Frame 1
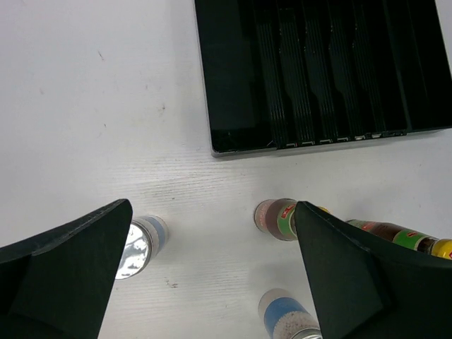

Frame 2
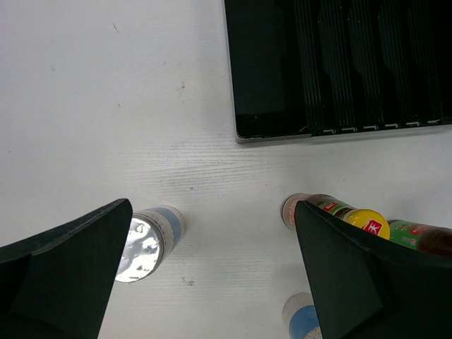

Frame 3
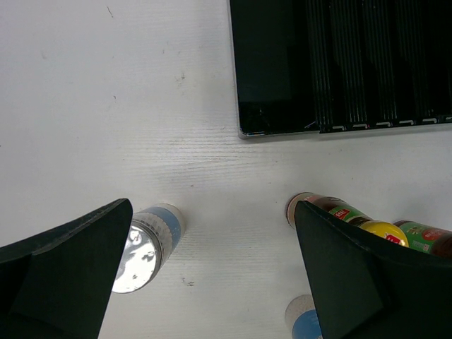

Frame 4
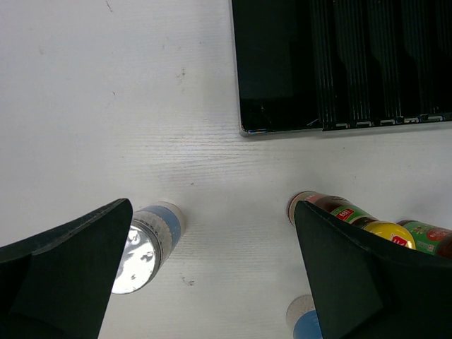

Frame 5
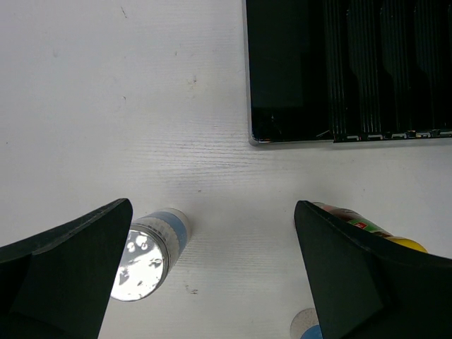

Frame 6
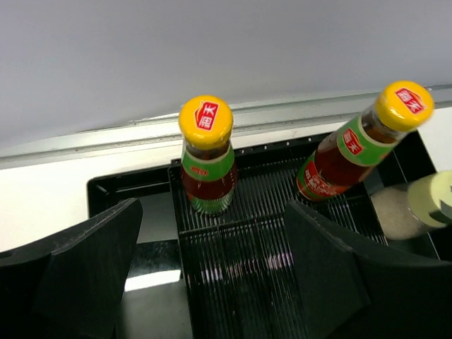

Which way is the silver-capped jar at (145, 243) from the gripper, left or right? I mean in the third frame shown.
Left
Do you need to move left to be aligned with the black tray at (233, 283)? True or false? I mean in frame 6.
False
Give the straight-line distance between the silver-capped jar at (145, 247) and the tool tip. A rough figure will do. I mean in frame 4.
About 4 inches
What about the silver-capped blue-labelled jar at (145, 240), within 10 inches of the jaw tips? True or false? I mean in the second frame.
True
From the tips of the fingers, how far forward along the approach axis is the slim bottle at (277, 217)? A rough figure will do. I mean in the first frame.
About 3 inches
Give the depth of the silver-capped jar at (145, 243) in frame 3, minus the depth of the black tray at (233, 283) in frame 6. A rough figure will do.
-3 inches
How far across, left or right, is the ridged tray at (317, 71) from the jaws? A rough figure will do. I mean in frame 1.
Right by 6 inches
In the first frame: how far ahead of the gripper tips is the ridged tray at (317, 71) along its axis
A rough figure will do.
About 13 inches
